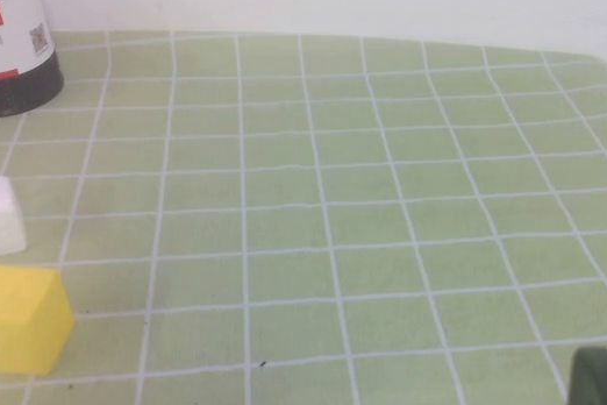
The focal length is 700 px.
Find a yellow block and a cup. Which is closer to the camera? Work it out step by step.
Yellow block: at (30, 319), depth ≈ 30.3 cm
Cup: at (19, 48), depth ≈ 46.3 cm
Comparison: 30.3 < 46.3
Closer: yellow block
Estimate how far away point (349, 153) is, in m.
0.471
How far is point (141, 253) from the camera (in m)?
0.385
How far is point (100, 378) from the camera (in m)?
0.322
